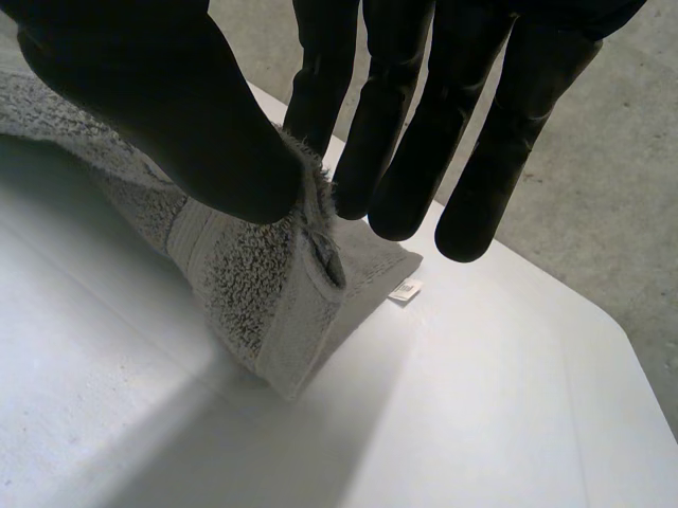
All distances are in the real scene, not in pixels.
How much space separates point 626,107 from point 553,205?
155 mm

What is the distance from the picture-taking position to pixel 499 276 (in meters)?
0.545

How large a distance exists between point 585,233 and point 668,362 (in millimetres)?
238

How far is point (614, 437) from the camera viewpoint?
14.48 inches

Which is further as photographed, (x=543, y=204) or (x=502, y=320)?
(x=543, y=204)

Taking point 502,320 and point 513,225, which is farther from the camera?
point 513,225

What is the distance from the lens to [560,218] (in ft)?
2.042

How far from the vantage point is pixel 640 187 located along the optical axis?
0.572 m

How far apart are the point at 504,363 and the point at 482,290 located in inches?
4.82

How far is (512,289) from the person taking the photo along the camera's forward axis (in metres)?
0.531

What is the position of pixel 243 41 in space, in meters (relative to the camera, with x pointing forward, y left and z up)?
(0.723, 0.160, 0.364)

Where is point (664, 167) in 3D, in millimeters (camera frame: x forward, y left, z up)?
(554, -442, 111)

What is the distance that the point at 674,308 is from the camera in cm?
60.3

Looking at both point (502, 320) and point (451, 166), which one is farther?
point (451, 166)

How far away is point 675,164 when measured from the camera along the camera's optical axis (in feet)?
1.799

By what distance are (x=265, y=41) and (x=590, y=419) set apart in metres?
0.702

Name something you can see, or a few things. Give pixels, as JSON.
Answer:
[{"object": "small white label", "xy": [405, 290]}]

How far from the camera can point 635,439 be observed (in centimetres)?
38.2
